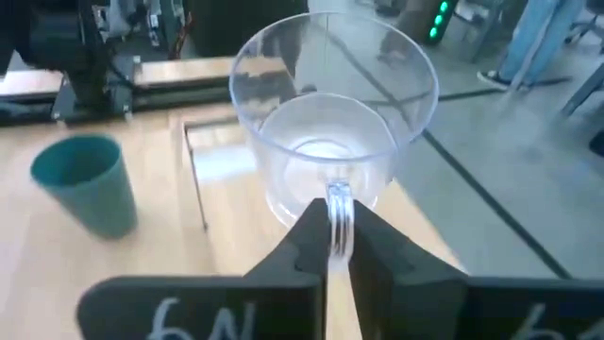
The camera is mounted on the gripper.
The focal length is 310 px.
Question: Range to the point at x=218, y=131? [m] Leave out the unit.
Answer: 0.339

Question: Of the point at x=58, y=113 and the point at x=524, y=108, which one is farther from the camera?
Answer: point at x=524, y=108

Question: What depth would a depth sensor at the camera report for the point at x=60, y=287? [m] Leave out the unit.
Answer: 0.352

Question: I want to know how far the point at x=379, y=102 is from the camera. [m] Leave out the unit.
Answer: 0.157

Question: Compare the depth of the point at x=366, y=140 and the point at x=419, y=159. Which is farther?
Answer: point at x=419, y=159

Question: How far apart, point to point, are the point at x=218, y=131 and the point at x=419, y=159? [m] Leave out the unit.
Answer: 1.617

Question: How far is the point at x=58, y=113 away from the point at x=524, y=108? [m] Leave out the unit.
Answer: 2.847

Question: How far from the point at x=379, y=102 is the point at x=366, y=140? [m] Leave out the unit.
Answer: 0.021

